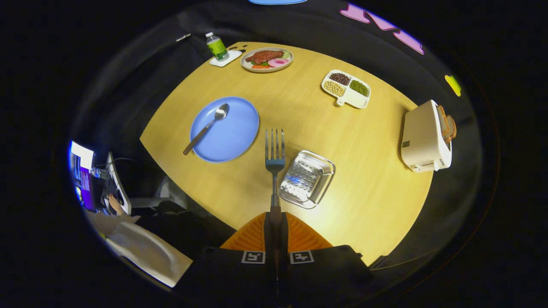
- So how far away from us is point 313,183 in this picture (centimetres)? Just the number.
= 30.0
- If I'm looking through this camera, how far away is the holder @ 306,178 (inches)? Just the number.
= 11.9
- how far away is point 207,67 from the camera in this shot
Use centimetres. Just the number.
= 44.9
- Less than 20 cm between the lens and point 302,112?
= no
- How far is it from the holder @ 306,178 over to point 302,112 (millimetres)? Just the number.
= 202
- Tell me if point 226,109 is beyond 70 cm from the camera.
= no
